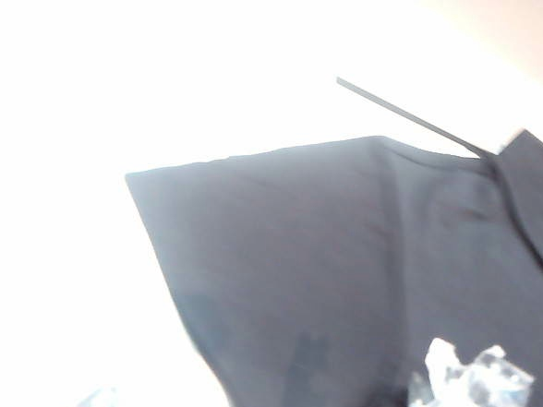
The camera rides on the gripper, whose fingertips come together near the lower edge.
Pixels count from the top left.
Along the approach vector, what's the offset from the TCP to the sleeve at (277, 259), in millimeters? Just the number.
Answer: 134
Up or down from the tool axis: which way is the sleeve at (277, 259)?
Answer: down
